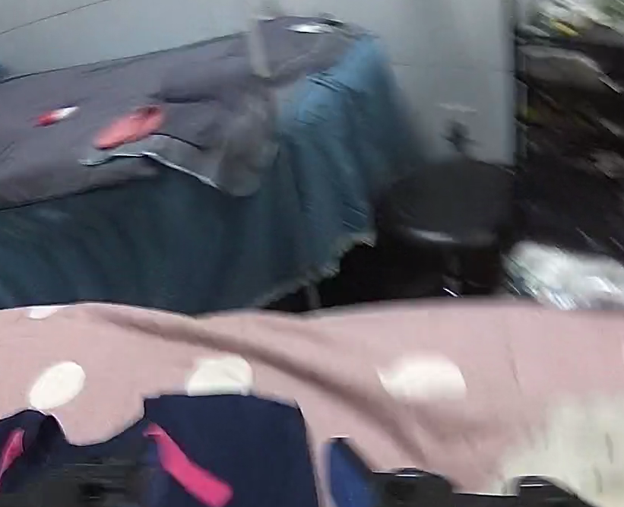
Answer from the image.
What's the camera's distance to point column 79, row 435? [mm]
approx. 490 mm
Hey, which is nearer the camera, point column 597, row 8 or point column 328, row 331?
point column 328, row 331
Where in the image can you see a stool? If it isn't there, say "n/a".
column 452, row 220
